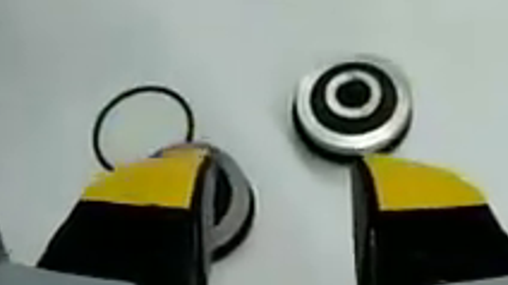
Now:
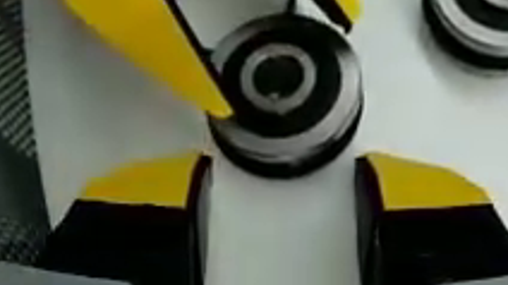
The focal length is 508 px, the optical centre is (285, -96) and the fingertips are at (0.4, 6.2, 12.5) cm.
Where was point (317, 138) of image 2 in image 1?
[221, 233]
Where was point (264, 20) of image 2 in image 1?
[169, 146]
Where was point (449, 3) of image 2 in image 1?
[310, 118]
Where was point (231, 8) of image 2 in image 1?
[143, 138]
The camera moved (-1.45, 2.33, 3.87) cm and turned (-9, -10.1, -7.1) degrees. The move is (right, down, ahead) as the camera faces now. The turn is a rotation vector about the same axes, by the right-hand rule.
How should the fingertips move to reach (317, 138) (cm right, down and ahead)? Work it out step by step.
Same point in image 1: (221, 233)
Lens distortion: too large to triangulate
Depth by eye ≈ 11.4 cm
Right of the camera ≈ 0.8 cm
Down from the camera ≈ 5.7 cm
From the fingertips = (right, down, depth) − fingertips = (0.8, 5.7, 11.4) − (0.4, 6.2, 12.5) = (0.4, -0.5, -1.1) cm
Between the fingers? yes
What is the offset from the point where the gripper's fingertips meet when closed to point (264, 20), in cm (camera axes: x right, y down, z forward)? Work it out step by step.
Same point in image 1: (169, 146)
Lens distortion: too large to triangulate
Depth by eye ≈ 13.9 cm
Right of the camera = (x − centre x) × depth / focal length = (264 − 285) × 13.9 / 508 = -0.6 cm
Down from the camera = (y − centre y) × depth / focal length = (20 − (-96)) × 13.9 / 508 = 3.2 cm
From the fingertips = (right, down, depth) − fingertips = (-0.6, 3.2, 13.9) − (0.4, 6.2, 12.5) = (-1.0, -3.0, 1.4) cm
Between the fingers? no
